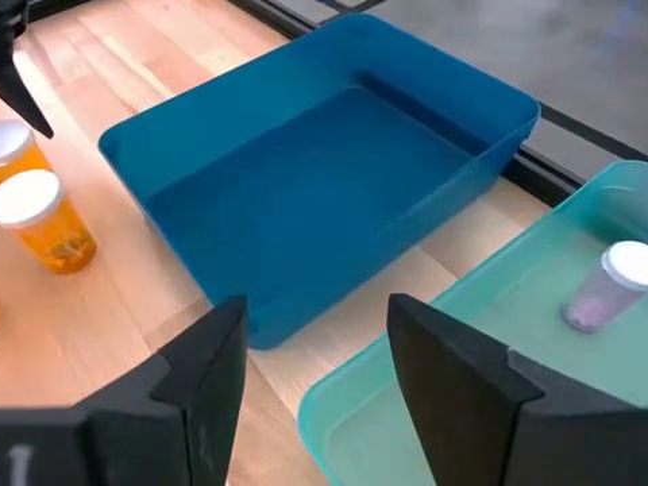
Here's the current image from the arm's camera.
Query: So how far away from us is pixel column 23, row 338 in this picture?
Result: approx. 273 mm
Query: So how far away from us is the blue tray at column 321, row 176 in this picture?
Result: approx. 358 mm
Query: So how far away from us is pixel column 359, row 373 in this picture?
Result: approx. 215 mm
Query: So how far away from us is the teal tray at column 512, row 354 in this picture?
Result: approx. 77 mm
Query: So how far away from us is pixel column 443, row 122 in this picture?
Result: approx. 376 mm
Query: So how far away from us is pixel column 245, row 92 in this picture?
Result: approx. 353 mm
